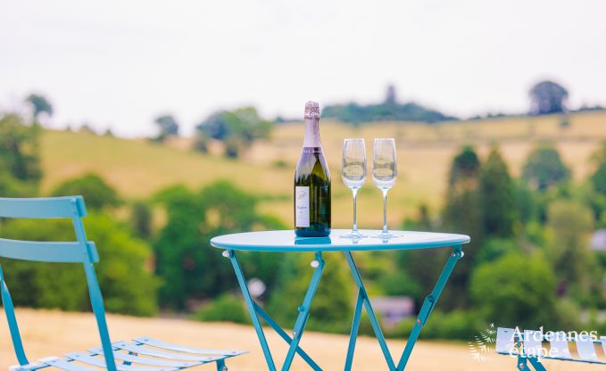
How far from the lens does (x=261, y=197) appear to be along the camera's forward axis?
97.8 ft

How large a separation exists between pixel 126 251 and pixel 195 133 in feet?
18.7

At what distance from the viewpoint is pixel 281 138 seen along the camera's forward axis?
2841 cm

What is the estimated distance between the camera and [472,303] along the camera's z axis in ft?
96.0

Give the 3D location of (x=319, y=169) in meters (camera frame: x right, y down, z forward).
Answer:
(0.06, -0.06, 2.73)

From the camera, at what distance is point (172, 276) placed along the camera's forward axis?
30.8m

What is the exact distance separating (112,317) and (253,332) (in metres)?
2.59

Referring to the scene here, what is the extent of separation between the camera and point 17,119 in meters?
27.3

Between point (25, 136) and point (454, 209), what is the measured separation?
1704cm

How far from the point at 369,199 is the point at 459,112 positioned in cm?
565

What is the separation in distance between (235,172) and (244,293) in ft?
92.0

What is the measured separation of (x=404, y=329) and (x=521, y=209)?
6503 mm

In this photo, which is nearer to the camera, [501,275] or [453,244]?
[453,244]

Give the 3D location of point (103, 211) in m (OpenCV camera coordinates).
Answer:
(-8.16, 1.07, 29.34)

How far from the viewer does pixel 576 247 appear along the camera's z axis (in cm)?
2700

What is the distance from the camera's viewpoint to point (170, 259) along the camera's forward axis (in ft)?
99.8

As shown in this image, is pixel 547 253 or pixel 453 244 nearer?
pixel 453 244

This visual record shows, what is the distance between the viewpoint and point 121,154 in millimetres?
28422

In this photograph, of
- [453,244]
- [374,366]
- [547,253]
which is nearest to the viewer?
[453,244]

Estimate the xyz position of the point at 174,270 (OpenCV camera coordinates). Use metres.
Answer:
(-5.50, 3.65, 30.75)

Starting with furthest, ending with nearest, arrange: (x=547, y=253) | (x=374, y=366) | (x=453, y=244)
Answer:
(x=547, y=253)
(x=374, y=366)
(x=453, y=244)

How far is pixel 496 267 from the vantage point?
91.7 ft

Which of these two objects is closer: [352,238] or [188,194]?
[352,238]
